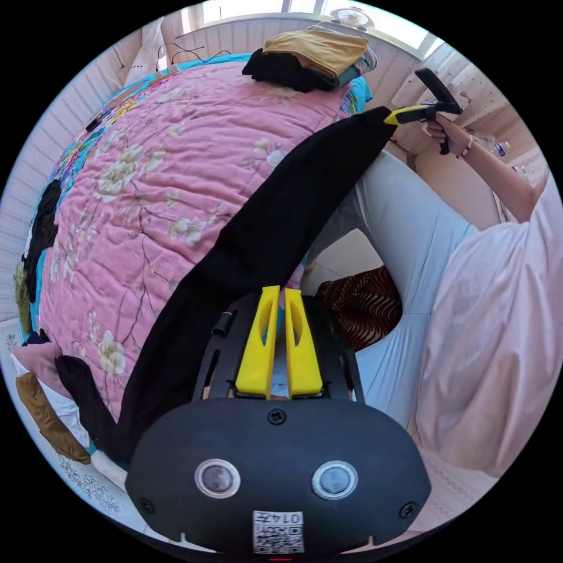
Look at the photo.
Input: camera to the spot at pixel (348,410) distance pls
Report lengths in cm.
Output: The spot at pixel (348,410) is at a depth of 4.7 cm.
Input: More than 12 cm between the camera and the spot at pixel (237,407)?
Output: no
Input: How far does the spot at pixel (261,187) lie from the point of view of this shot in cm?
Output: From where the picture was taken, the spot at pixel (261,187) is about 15.5 cm away.
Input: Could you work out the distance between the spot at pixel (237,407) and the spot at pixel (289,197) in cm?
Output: The 3D distance between the spot at pixel (237,407) and the spot at pixel (289,197) comes to 17.8 cm.
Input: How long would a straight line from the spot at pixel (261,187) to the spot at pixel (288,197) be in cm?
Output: The Euclidean distance from the spot at pixel (261,187) to the spot at pixel (288,197) measures 3.1 cm.
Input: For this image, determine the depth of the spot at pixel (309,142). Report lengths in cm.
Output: The range from the camera to the spot at pixel (309,142) is 14.1 cm.
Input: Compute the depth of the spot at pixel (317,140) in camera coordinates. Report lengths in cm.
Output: The depth of the spot at pixel (317,140) is 13.8 cm.
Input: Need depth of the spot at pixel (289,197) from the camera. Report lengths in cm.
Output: The depth of the spot at pixel (289,197) is 16.0 cm.
